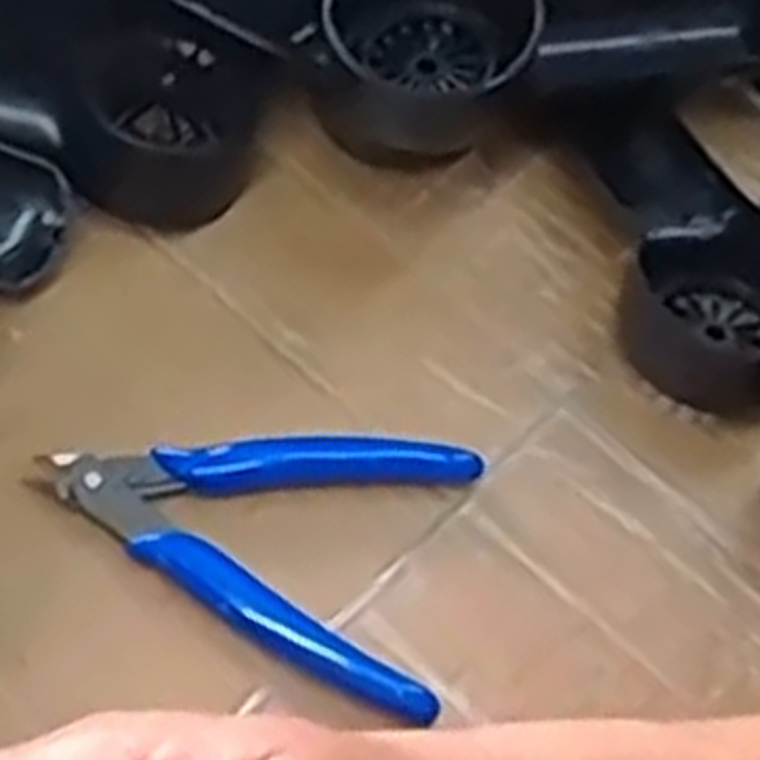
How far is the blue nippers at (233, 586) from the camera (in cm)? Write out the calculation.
Edge pixels: (41, 461), (436, 720)
Actual size ≈ 13.1 cm
Apparent size = √((436 - 41)² + (720 - 461)²) = 472 px
Focal length ≈ 1550 px
Distance = focal length × actual size / apparent size = 1550 × 13.1 / 472 = 43.0 cm
